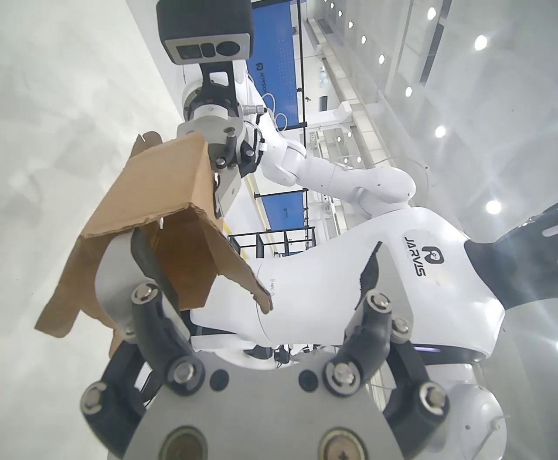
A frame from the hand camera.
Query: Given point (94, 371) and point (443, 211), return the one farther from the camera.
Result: point (443, 211)
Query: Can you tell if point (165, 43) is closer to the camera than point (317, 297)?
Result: yes
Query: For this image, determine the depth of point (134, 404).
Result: roughly 65 mm
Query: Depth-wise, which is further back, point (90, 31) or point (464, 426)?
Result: point (90, 31)
